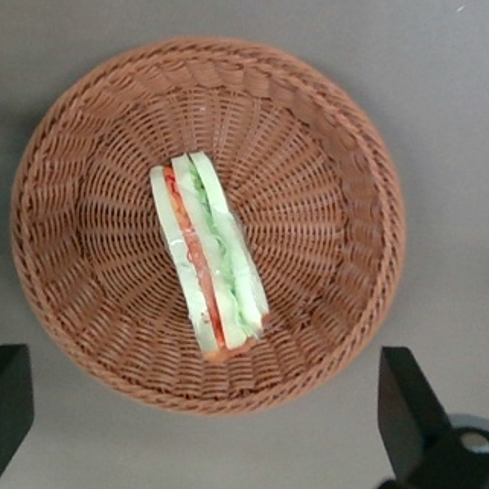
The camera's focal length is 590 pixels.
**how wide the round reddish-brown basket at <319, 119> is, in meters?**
0.291

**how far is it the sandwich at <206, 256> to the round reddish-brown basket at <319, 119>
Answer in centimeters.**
13.1

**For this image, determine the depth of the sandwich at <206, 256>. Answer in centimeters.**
40.3

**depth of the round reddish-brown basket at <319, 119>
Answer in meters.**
0.440

